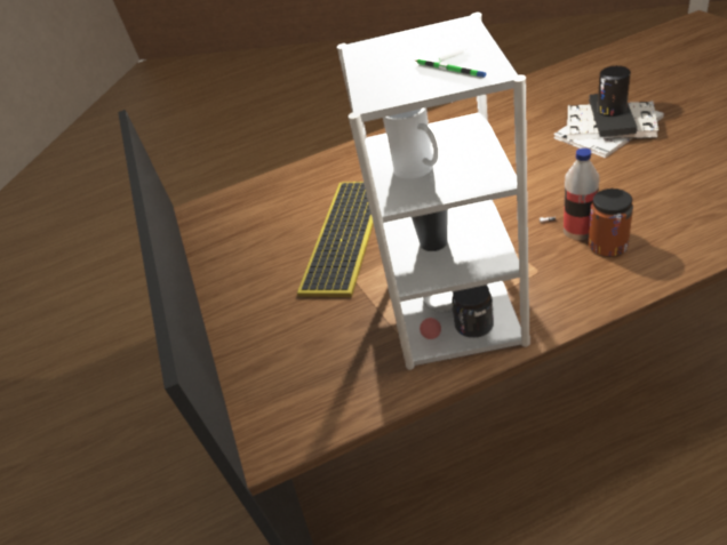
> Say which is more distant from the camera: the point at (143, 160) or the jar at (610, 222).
The point at (143, 160)
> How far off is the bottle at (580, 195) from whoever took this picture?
~4.2 ft
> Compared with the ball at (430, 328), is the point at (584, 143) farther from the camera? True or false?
True
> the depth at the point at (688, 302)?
~7.2 ft
